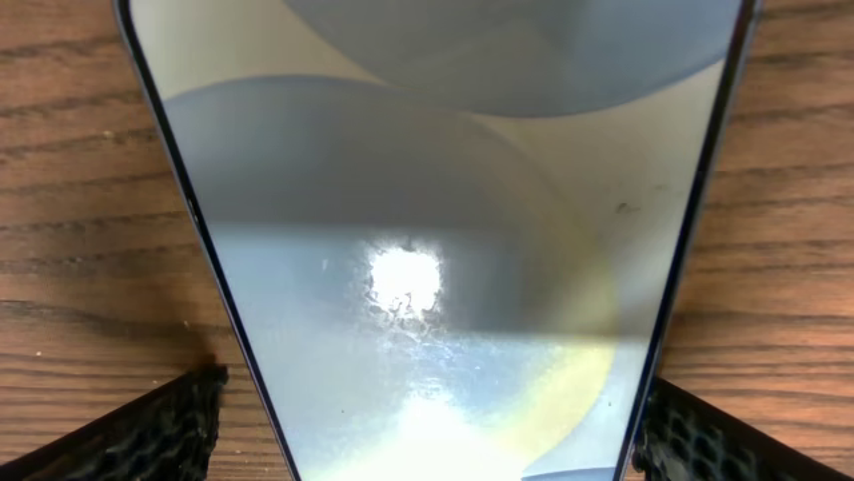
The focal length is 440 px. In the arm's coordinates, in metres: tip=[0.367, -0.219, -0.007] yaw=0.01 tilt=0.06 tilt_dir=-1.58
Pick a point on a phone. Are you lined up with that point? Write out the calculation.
Phone: pixel (443, 152)
Where the gripper would land: (423, 395)
Offset right in the picture: about 0.003 m
Offset up in the picture: about 0.055 m
Picture right, in the arm's axes = (cos(yaw), sin(yaw)) = (cos(0.01), sin(0.01)) = (1.000, 0.010)
Picture up, in the arm's axes = (-sin(yaw), cos(yaw)) = (-0.010, 1.000)
Move = offset right * picture right + offset up * picture up = 0.003 * (1.000, 0.010) + 0.055 * (-0.010, 1.000) = (0.002, 0.055) m
Target = tip + move = (0.367, -0.219) + (0.002, 0.055) = (0.369, -0.164) m
Distance to move = sqrt(0.002^2 + 0.055^2) = 0.055 m
Lined up (within 0.02 m)? 0.055 >= 0.02, so no
